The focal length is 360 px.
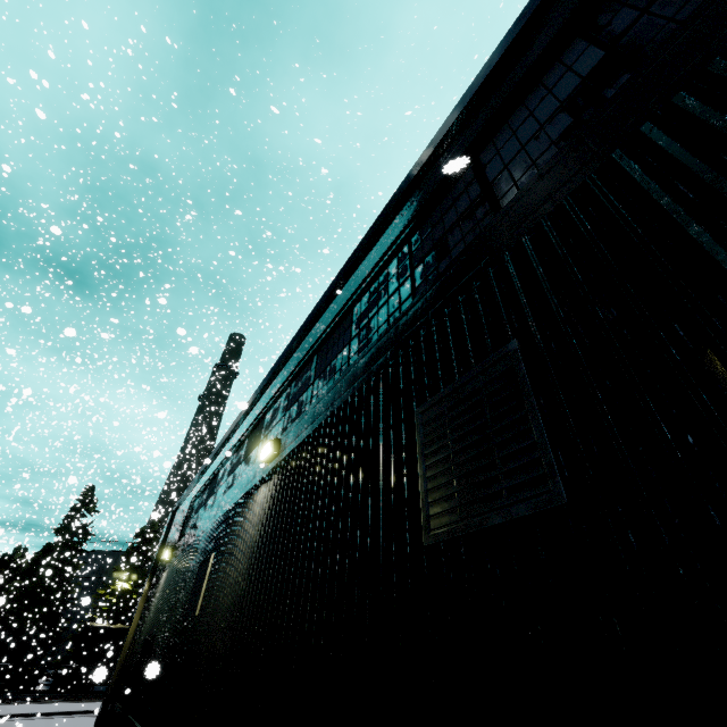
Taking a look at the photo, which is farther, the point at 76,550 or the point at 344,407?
the point at 76,550

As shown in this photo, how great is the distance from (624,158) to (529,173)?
1.07 m

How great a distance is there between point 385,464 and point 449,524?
0.95 meters

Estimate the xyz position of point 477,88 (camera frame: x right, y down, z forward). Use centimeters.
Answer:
(126, -304, 402)

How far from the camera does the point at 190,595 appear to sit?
7.56 meters

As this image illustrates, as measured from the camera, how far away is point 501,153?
359 cm

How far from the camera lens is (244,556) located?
5414mm

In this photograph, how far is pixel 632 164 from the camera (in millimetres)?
2031

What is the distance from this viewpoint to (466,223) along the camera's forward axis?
12.1 feet

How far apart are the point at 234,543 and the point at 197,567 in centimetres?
280

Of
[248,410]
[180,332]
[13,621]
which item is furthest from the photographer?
[13,621]

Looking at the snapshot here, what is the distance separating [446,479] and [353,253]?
4334mm

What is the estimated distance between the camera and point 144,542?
1715 inches

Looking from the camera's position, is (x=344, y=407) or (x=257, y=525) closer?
(x=344, y=407)

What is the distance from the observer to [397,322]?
3.88 meters

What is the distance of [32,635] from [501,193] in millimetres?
47448

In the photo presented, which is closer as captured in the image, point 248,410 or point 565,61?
point 565,61

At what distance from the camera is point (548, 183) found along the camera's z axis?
2.59 meters

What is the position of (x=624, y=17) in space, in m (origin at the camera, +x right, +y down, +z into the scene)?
(1.98, -2.63, 2.77)

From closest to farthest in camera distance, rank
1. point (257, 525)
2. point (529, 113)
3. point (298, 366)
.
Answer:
point (529, 113) < point (257, 525) < point (298, 366)

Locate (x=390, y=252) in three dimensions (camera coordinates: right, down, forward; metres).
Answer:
(0.37, -1.52, 4.99)

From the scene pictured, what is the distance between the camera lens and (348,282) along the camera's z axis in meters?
6.04

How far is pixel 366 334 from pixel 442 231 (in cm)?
161
